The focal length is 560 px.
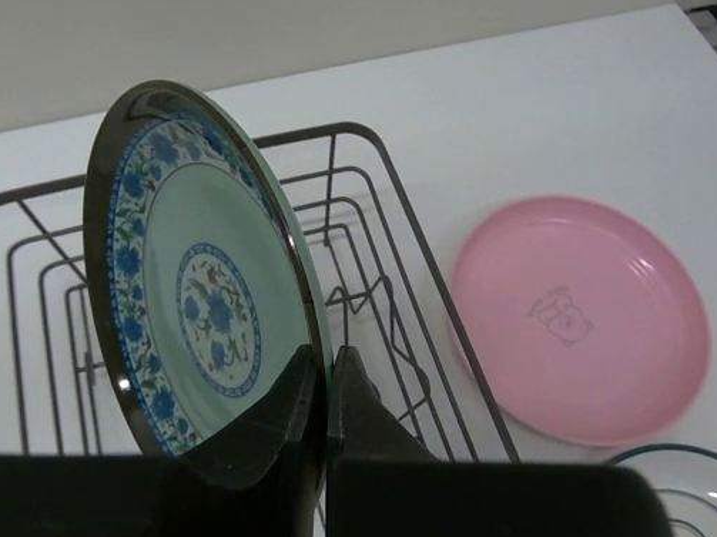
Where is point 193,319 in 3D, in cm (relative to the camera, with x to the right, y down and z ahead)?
(-5.9, 1.8, 19.9)

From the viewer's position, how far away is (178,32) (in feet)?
1.462

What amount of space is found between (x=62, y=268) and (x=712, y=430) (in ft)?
1.646

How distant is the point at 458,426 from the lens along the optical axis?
1.288 feet

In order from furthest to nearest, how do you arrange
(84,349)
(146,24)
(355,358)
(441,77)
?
1. (441,77)
2. (146,24)
3. (84,349)
4. (355,358)

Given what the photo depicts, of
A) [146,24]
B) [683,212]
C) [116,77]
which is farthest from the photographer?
[683,212]

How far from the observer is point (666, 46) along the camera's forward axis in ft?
1.939

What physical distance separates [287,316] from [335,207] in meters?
0.316

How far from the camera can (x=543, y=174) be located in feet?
1.646

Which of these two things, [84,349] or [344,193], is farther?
[344,193]

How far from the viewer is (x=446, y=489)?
32 millimetres

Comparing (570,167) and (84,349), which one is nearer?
(84,349)

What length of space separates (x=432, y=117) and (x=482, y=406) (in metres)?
0.267

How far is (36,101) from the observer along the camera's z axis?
457 millimetres

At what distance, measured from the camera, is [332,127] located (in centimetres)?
35.9

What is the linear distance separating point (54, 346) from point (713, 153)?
59.2 centimetres

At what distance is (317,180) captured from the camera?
0.477 metres

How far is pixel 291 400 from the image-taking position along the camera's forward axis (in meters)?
0.101

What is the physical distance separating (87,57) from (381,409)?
1.463 feet

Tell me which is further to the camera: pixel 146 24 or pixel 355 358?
pixel 146 24

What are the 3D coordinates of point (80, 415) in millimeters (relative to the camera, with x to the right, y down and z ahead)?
(-189, 100, 371)

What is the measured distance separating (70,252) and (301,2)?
27.2cm

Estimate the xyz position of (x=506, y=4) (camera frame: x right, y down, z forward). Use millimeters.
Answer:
(141, -251, 541)
